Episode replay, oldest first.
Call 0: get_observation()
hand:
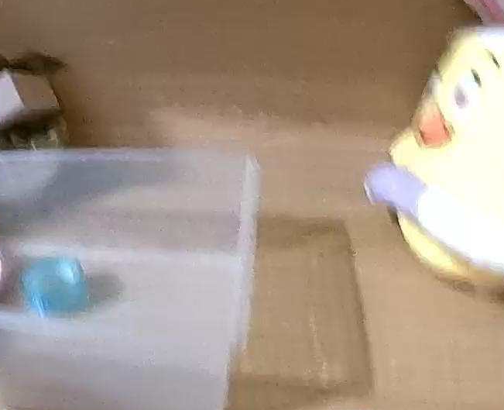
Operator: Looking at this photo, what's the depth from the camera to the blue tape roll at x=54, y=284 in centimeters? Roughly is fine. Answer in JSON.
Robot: {"result_cm": 27}
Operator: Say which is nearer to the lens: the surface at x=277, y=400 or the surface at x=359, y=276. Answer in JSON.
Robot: {"result": "surface at x=277, y=400"}
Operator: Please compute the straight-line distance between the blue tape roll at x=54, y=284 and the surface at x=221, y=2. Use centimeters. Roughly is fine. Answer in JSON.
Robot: {"result_cm": 25}
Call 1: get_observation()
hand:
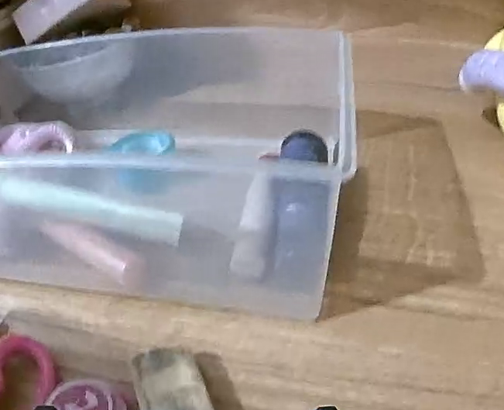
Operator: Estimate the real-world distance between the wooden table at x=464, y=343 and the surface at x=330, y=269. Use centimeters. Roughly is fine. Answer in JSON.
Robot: {"result_cm": 7}
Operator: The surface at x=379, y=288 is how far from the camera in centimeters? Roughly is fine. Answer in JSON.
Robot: {"result_cm": 20}
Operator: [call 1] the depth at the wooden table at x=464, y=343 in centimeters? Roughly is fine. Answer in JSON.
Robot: {"result_cm": 18}
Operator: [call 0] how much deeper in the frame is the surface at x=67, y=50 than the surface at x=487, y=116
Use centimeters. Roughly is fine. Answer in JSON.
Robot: {"result_cm": 13}
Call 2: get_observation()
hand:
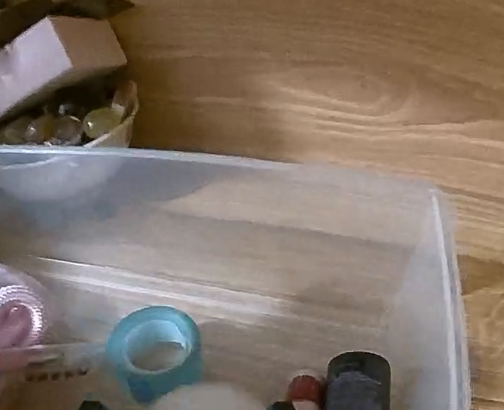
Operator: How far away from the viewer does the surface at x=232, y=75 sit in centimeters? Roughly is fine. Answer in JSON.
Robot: {"result_cm": 30}
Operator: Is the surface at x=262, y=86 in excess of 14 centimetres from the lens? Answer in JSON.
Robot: {"result": true}
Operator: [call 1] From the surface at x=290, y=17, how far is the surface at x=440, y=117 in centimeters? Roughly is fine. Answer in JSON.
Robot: {"result_cm": 14}
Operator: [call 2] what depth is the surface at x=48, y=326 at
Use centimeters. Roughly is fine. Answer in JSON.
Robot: {"result_cm": 20}
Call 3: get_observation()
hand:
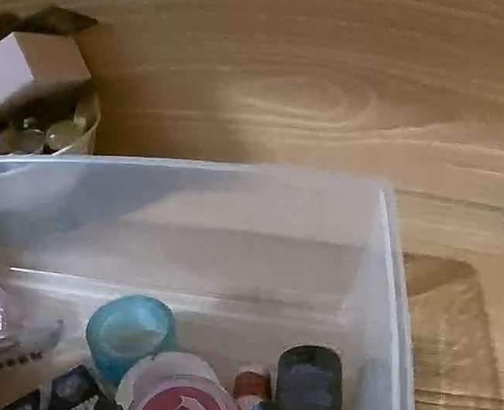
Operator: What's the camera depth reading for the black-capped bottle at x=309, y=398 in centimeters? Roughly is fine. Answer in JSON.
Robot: {"result_cm": 16}
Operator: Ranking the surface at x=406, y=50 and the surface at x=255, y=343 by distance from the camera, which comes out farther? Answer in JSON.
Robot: {"result": "surface at x=406, y=50"}
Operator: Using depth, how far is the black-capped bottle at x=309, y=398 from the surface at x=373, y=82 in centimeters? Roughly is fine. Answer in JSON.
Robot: {"result_cm": 20}
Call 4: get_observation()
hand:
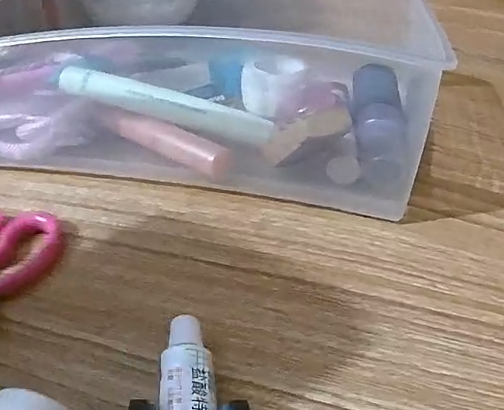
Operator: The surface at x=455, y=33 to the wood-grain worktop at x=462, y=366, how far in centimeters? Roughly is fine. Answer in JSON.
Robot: {"result_cm": 34}
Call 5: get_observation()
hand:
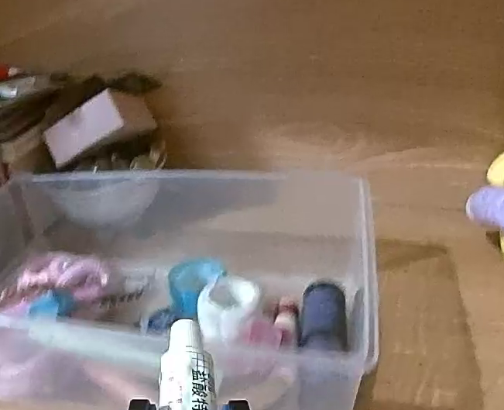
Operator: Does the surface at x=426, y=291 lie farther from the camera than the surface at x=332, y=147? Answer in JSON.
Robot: {"result": false}
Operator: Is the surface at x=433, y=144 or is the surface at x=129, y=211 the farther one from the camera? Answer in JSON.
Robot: {"result": "surface at x=433, y=144"}
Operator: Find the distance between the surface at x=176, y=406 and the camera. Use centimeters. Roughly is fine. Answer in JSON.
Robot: {"result_cm": 11}
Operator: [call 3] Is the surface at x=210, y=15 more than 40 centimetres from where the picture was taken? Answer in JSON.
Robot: {"result": false}
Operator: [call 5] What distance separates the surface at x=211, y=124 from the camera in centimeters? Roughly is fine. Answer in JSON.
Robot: {"result_cm": 43}
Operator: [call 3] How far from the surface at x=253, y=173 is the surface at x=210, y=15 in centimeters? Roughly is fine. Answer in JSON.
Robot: {"result_cm": 14}
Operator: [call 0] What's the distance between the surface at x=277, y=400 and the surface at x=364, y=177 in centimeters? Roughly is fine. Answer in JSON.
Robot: {"result_cm": 25}
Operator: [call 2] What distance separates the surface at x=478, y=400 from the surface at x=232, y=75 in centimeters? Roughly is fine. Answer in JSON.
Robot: {"result_cm": 23}
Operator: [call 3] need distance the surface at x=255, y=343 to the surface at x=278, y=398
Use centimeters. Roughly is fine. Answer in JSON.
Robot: {"result_cm": 5}
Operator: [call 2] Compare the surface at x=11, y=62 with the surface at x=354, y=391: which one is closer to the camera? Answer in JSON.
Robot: {"result": "surface at x=354, y=391"}
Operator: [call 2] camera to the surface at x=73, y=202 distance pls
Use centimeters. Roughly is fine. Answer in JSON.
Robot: {"result_cm": 22}
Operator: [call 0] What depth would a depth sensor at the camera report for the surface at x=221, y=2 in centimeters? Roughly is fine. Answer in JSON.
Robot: {"result_cm": 37}
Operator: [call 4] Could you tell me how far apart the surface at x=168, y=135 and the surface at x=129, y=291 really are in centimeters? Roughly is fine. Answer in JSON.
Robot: {"result_cm": 7}
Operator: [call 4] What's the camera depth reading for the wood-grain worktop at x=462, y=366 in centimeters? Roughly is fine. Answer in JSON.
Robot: {"result_cm": 14}
